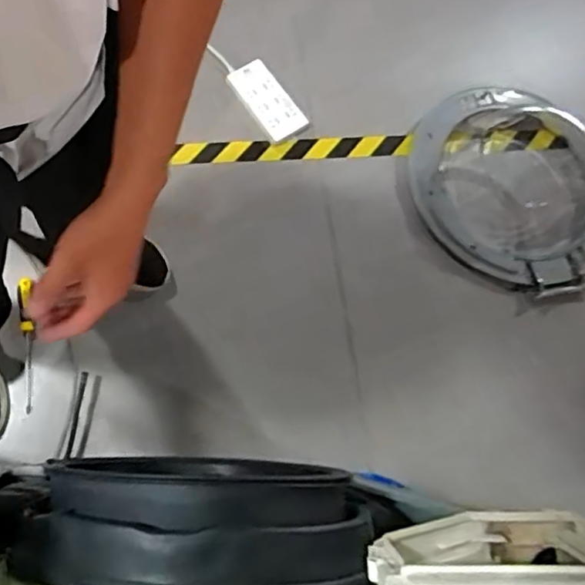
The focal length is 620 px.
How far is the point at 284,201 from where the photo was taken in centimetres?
133.9

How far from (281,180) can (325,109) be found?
0.211 metres

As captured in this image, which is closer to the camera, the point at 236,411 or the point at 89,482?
the point at 89,482

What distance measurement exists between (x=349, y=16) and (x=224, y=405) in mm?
946

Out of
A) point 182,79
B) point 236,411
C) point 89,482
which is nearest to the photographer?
point 182,79

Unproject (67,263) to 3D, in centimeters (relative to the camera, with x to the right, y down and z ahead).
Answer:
(-16.4, -2.1, 42.4)

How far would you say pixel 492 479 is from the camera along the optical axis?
4.117 ft

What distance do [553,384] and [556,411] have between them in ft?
0.161

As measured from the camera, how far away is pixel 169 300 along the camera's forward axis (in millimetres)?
1251

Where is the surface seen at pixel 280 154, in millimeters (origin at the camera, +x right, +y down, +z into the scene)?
(-36, -310, 1347)

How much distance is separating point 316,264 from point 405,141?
0.348 meters

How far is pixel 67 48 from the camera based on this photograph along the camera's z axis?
0.283 meters

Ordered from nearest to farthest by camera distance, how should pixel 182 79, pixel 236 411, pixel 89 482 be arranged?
pixel 182 79 → pixel 89 482 → pixel 236 411

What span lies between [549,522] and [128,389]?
0.806 meters

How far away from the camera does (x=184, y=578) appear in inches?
22.02

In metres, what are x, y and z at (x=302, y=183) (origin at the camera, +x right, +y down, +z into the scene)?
(0.008, -0.244, 1.351)

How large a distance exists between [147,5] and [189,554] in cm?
45.4

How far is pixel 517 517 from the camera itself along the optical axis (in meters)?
0.544

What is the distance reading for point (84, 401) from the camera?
3.749ft

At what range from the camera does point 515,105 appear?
1513mm

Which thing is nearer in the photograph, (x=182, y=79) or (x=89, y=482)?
(x=182, y=79)

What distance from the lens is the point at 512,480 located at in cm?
126.2
